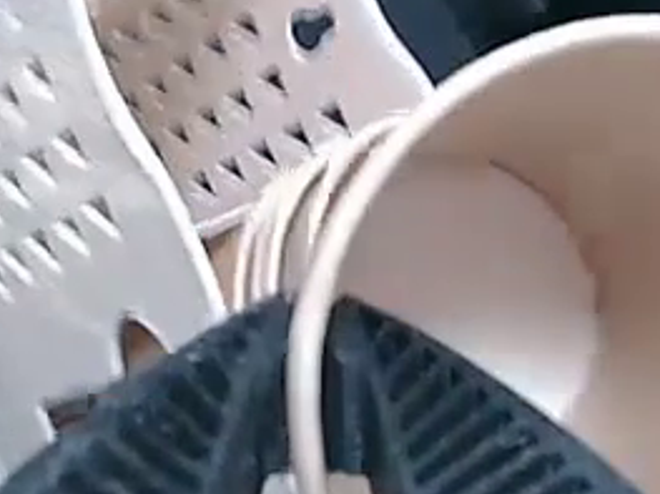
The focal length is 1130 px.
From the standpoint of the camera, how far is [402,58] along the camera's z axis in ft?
0.876

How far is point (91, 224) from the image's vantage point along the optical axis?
248mm

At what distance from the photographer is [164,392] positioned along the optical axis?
113 mm

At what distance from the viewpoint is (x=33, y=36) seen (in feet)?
0.769

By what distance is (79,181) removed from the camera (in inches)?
9.63

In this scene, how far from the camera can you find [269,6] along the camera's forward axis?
11.27 inches

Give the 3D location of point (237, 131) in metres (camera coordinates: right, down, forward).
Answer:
(-0.026, -0.032, 0.317)

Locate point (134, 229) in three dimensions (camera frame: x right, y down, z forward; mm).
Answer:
(-40, -4, 236)

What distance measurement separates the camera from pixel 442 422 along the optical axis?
110mm

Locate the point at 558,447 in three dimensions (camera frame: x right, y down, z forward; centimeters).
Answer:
(2.1, 1.8, 10.4)

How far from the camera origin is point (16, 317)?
0.294 m

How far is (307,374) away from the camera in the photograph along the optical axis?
12.3cm
